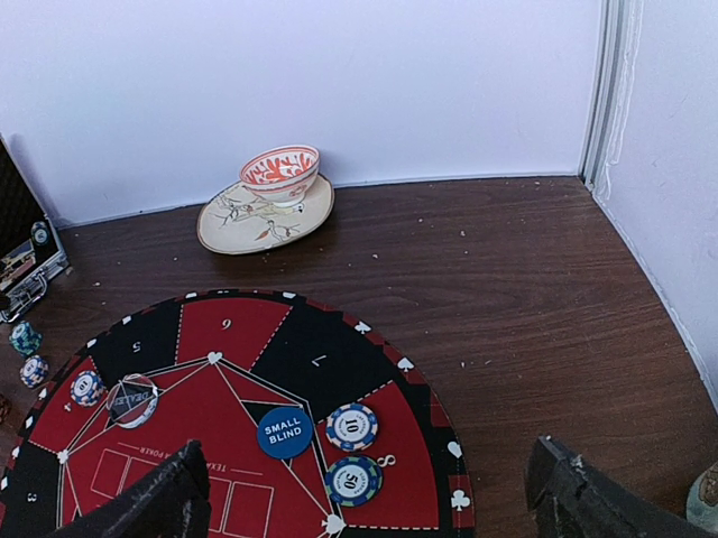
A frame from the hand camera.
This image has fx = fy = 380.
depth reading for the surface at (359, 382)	0.324 m
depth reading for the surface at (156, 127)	0.516 m
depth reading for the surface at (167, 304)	0.420 m
